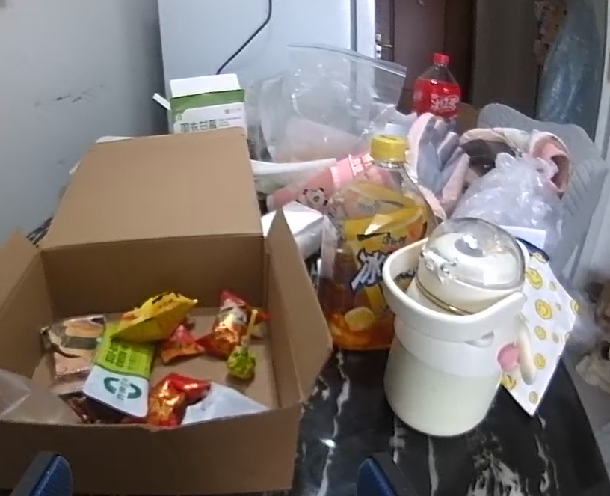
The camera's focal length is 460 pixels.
Prompt: How distant is the spot at (96, 182) from the spot at (478, 232) (cm)? Answer in a sentence.
Response: The distance of the spot at (478, 232) from the spot at (96, 182) is about 42.9cm.

Prompt: From the camera's point of view, which is nearer: the spot at (438, 39) or the spot at (96, 182)? Answer in a sentence.
Response: Between the spot at (96, 182) and the spot at (438, 39), the nearer to the camera turns out to be the spot at (96, 182).

Prompt: From the viewpoint of this shot, is the spot at (105, 365) under 50cm away? (Y/N)
Response: Y

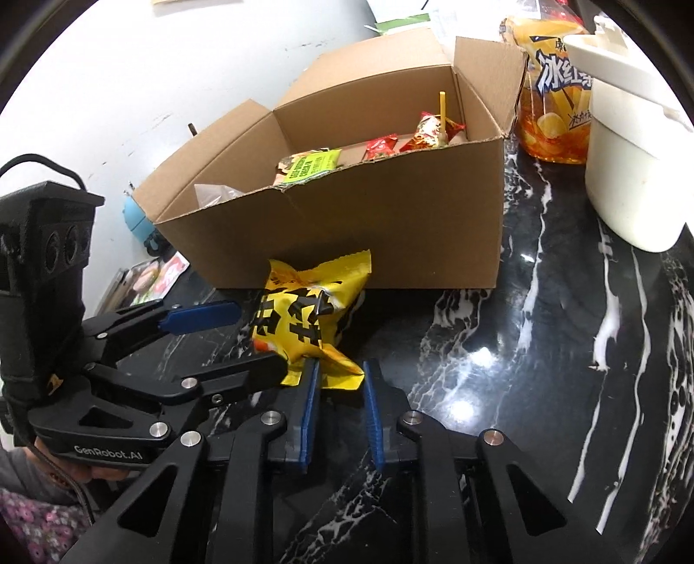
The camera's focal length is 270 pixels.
Prompt: How distant is the spot at (554, 391) from the spot at (413, 233) (cm)? Answer in a sentence.
Response: The distance of the spot at (413, 233) from the spot at (554, 391) is about 10.3cm.

Prompt: From the camera's point of view, which is nearer: the spot at (450, 234) or the spot at (213, 445)? Answer in a sentence.
Response: Between the spot at (213, 445) and the spot at (450, 234), the nearer to the camera turns out to be the spot at (213, 445).

Prompt: From the viewpoint of this shot, is the spot at (462, 136) under 40cm away? (Y/N)
Response: Y

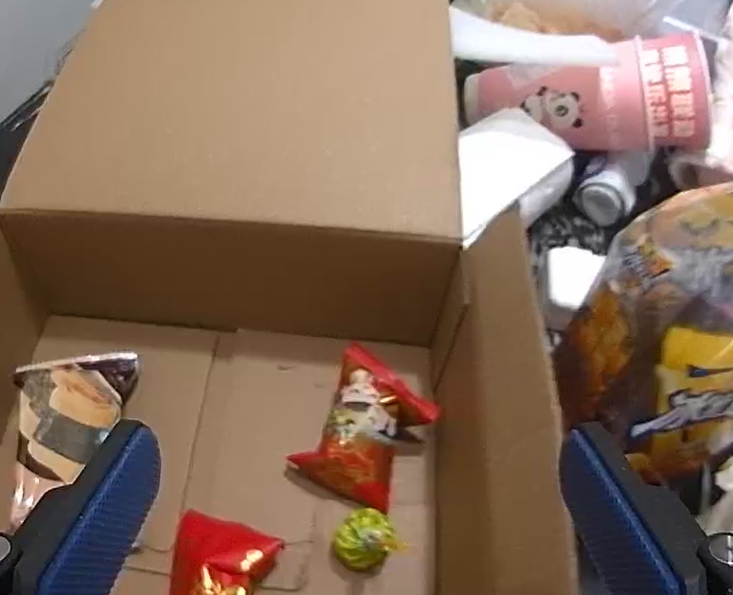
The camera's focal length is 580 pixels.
Prompt: How distant is the spot at (241, 111) from the spot at (271, 393) (cm)? Answer in a sentence.
Response: The distance of the spot at (271, 393) from the spot at (241, 111) is about 14.5cm.

Prompt: From the camera's point of view, which is nearer: the spot at (241, 111) or the spot at (677, 125)? Answer in a sentence.
Response: Between the spot at (677, 125) and the spot at (241, 111), the nearer to the camera turns out to be the spot at (241, 111).

Prompt: From the viewpoint of this shot, is the spot at (300, 393) under 20cm away? (Y/N)
Response: N

